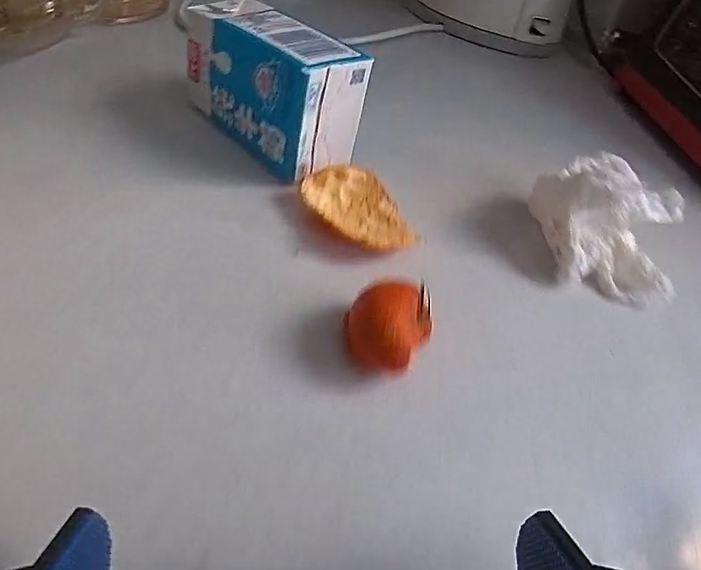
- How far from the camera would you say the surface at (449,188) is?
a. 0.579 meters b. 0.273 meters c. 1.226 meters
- b
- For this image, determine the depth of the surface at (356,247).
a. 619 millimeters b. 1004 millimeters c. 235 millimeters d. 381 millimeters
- c
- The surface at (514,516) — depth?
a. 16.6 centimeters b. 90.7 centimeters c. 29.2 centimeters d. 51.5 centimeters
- a
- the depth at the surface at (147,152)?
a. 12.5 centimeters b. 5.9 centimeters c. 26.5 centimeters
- c
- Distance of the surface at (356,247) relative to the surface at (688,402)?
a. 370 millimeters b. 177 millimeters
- b
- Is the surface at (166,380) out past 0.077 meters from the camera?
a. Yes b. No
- a
